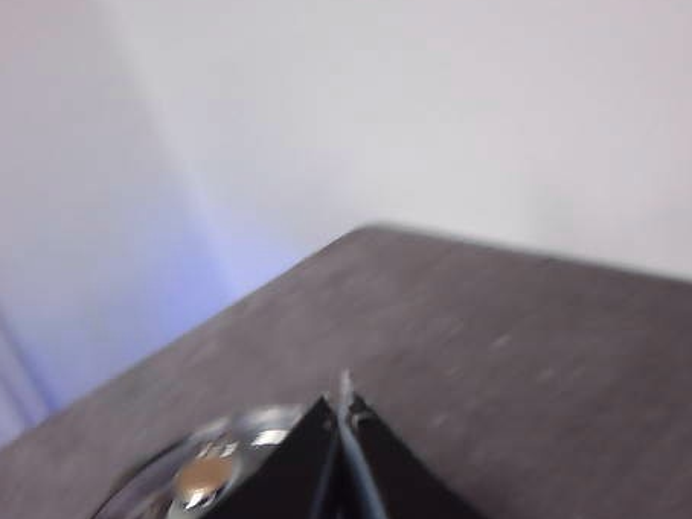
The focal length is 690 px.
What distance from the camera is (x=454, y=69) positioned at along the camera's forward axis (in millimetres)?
913

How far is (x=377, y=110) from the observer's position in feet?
3.457

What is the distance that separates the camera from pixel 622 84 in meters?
0.761

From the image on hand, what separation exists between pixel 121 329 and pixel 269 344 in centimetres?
72.8

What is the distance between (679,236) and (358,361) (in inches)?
15.68

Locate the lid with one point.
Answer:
(169, 481)

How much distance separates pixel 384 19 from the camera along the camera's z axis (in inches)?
37.54

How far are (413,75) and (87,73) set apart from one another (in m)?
0.715

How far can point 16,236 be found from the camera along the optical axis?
1328mm

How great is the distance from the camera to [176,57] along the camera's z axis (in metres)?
1.382

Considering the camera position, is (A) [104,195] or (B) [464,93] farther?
(A) [104,195]

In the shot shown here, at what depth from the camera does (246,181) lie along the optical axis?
1.441 metres

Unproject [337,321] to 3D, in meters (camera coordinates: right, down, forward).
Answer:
(-0.011, 0.085, 0.924)

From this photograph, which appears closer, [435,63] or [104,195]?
[435,63]

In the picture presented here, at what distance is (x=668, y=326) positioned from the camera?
74.2cm

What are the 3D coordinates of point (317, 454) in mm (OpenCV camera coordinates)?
(-4, 29, 102)

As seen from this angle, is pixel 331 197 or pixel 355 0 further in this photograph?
pixel 331 197

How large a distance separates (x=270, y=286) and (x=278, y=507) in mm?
989
